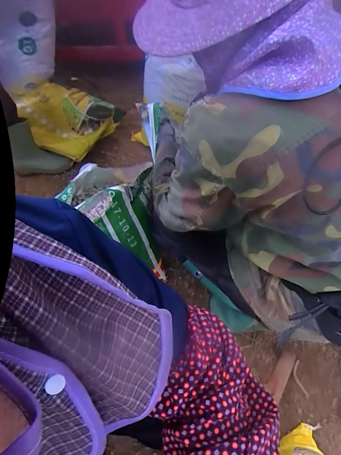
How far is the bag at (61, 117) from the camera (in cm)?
104.2
